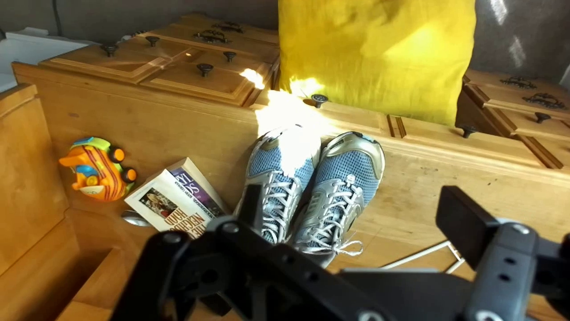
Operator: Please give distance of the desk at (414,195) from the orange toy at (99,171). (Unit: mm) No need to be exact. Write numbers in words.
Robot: Five hundred thirty-six millimetres
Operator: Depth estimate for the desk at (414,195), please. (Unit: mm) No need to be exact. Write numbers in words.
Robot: Five hundred fifty millimetres
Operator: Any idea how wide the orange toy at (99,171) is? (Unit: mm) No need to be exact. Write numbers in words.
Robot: One hundred three millimetres
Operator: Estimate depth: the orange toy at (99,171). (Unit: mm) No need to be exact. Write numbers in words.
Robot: Five hundred fifty-nine millimetres
